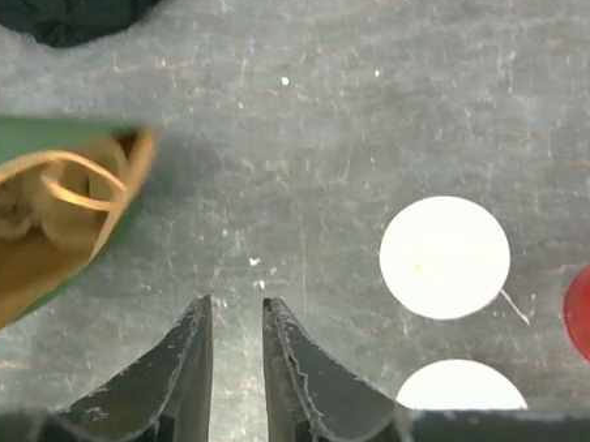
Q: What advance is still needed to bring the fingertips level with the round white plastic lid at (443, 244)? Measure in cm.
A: 17.7 cm
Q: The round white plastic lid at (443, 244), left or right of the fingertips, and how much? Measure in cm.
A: right: 14.6 cm
